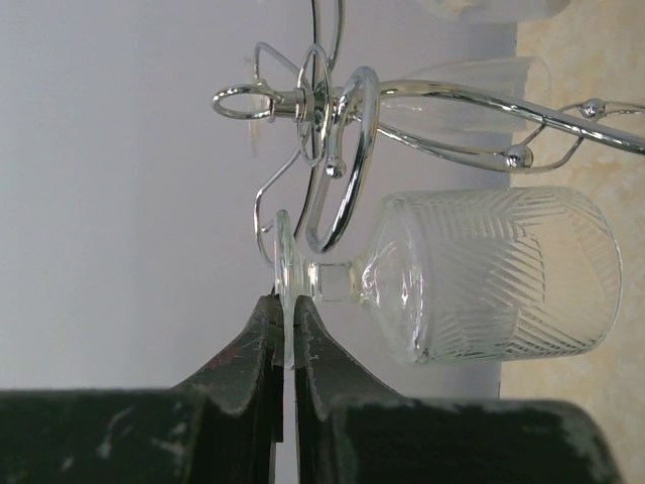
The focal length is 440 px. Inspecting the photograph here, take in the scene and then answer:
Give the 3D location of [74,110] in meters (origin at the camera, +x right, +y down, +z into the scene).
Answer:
(-0.278, -0.147, 0.470)

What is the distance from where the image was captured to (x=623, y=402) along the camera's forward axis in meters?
0.408

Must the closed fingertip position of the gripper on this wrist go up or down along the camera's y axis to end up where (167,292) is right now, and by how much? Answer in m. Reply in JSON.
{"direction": "down", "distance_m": 0.039}

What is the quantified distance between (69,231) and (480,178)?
0.528m

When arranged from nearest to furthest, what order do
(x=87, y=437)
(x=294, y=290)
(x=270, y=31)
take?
(x=87, y=437)
(x=294, y=290)
(x=270, y=31)

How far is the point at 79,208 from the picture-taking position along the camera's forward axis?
0.478 metres

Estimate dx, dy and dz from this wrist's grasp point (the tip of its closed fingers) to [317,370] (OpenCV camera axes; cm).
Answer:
(1.1, 0.3, -6.5)

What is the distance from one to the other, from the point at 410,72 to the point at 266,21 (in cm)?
19.6

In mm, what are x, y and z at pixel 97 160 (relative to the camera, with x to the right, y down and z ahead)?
(-256, -92, 480)

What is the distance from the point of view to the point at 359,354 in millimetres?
583

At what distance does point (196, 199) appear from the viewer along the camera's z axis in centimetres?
51.3

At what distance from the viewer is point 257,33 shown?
0.519m

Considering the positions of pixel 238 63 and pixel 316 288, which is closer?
pixel 316 288

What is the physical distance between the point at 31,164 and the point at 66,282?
0.136 m

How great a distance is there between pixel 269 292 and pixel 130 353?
18.0 centimetres

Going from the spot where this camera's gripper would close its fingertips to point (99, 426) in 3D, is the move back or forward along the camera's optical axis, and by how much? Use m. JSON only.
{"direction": "back", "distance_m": 0.117}

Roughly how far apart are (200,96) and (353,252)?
10.61 inches

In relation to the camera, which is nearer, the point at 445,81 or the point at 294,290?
the point at 294,290

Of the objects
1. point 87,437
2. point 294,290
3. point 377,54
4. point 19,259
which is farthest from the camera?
point 377,54

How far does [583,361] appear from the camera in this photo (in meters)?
0.450

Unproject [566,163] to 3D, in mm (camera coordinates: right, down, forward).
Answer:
(256, -82, 469)

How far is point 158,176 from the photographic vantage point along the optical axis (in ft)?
1.639

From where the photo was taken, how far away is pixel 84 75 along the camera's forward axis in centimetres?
47.0

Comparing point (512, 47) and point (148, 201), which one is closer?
point (148, 201)

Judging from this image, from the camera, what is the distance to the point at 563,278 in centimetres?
13.2

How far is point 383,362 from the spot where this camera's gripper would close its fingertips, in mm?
478

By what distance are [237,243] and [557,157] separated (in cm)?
37.3
